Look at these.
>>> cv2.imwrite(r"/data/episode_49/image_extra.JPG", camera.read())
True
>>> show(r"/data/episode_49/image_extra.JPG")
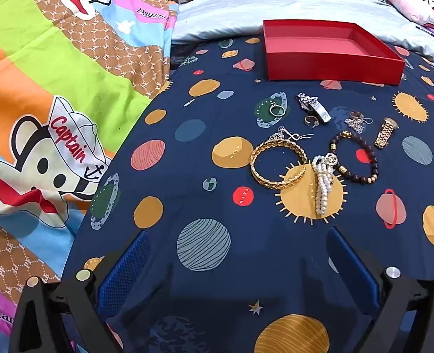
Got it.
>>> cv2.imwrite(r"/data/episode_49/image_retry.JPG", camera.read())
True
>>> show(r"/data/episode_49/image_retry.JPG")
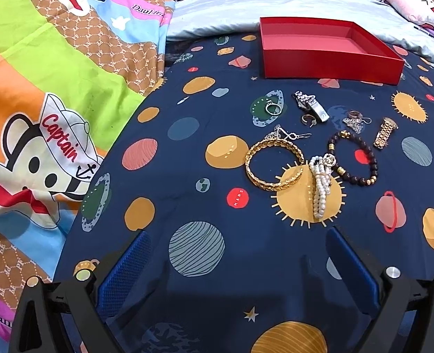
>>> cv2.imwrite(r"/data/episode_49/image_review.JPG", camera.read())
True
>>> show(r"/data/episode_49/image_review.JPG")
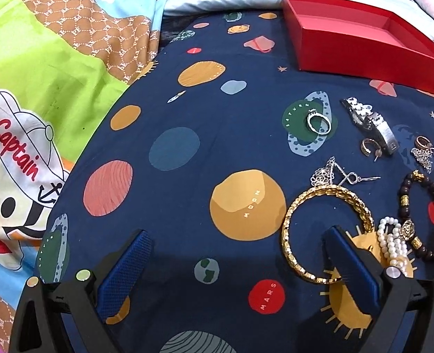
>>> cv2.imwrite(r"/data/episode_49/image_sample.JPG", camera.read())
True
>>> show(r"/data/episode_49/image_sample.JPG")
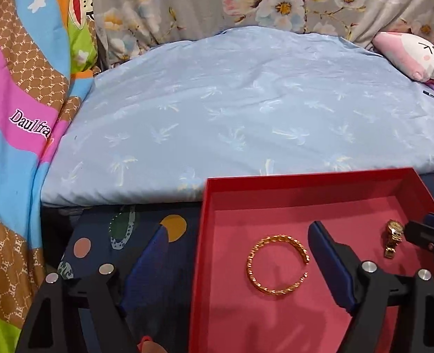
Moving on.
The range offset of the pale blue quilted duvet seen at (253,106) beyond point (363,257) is 0.17 m.
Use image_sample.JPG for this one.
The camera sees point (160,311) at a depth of 0.16 m.
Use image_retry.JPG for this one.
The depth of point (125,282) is 0.09 m.
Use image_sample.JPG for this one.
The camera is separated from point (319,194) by 0.21 m.
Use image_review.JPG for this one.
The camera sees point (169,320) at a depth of 0.10 m.
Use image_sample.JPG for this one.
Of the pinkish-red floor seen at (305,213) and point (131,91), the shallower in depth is the pinkish-red floor seen at (305,213).
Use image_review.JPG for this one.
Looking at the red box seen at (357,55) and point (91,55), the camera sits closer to the red box seen at (357,55).
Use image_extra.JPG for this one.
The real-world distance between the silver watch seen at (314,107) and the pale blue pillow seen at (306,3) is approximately 0.71 m.
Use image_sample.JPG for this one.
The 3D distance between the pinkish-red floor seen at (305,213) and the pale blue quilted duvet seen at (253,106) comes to 0.20 m.
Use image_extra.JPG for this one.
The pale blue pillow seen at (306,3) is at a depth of 0.57 m.
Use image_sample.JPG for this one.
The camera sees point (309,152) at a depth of 0.24 m.
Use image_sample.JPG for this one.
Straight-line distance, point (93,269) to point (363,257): 0.29 m.
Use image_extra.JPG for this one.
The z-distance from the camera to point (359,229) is 0.15 m.
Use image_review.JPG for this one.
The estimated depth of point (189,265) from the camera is 0.11 m.
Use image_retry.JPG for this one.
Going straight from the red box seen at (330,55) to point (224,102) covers 0.17 m.
